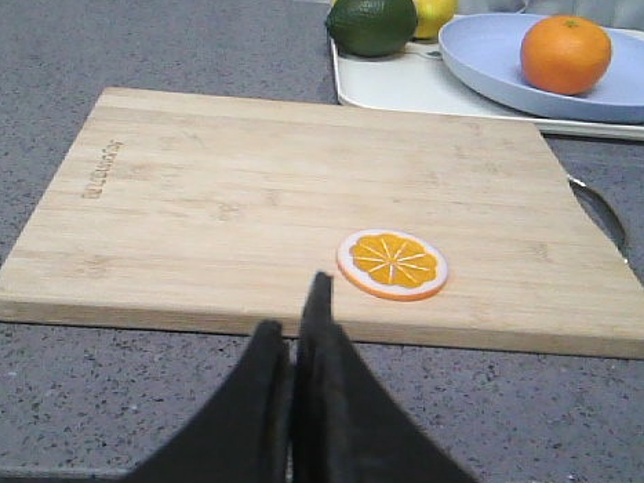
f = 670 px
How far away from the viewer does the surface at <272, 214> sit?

Around 38.8 centimeters

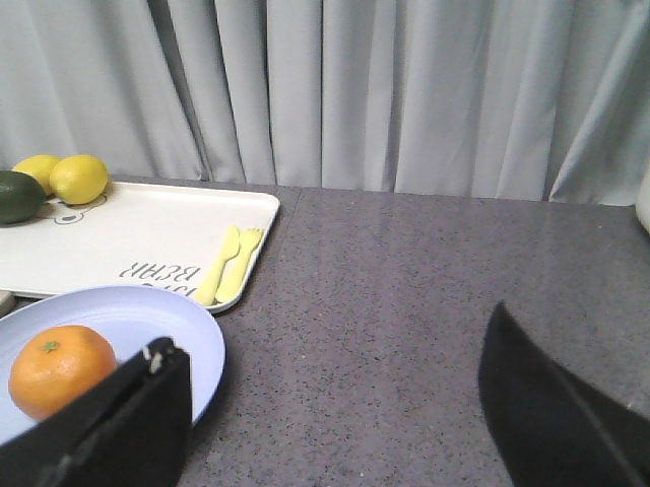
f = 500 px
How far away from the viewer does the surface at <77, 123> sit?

Around 76.3 centimeters

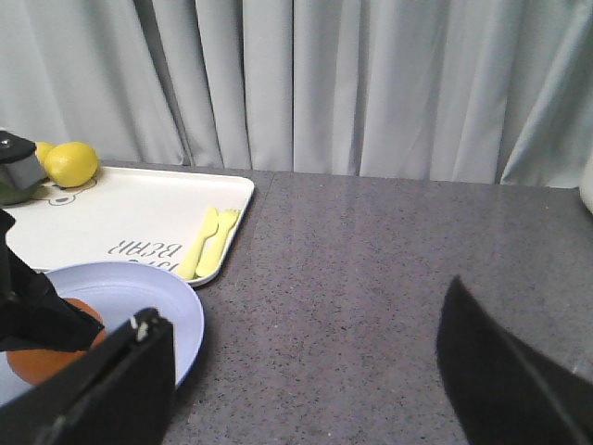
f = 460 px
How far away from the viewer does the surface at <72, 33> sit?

Around 68.2 centimeters

